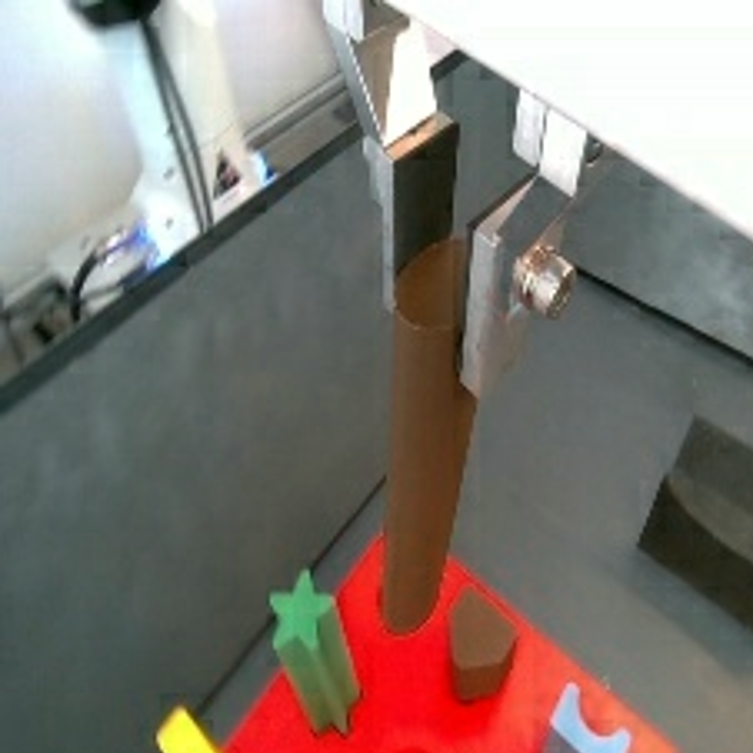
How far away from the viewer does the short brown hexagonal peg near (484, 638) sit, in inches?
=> 12.4 inches.
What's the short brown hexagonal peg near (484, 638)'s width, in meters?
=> 0.038 meters.
